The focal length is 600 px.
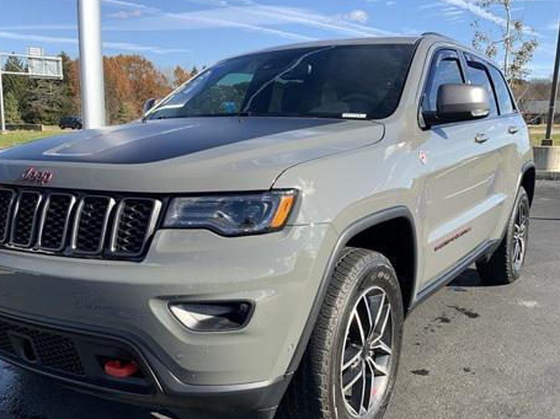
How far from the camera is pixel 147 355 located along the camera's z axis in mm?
2061

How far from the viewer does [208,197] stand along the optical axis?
215 centimetres

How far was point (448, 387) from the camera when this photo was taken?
341 centimetres

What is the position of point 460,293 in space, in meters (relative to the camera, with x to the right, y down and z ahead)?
(1.57, 0.73, 5.33)

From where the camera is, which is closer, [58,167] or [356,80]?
[58,167]

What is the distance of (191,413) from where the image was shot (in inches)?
86.9

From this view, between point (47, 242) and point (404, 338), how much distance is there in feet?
8.86

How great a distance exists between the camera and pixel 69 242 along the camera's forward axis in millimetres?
2236

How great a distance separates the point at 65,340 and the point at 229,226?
0.78 m

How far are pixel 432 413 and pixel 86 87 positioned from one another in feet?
30.1

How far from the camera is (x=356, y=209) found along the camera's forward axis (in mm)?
2503

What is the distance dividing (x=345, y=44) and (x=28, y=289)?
2506mm

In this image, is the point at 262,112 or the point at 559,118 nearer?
the point at 262,112

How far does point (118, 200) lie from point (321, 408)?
1130 millimetres

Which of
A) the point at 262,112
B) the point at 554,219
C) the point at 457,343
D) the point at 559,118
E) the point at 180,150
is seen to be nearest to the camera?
the point at 180,150

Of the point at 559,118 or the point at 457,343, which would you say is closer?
the point at 457,343

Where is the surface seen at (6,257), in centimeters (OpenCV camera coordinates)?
(-110, 19, 235)

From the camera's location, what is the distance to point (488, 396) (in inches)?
130

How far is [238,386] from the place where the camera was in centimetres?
209

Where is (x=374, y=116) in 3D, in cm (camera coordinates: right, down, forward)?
(48, -48, 316)

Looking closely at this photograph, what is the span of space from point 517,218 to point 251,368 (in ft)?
13.3

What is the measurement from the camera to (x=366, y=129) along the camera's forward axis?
2.87 metres

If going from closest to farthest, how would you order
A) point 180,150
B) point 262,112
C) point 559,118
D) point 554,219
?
point 180,150 → point 262,112 → point 554,219 → point 559,118
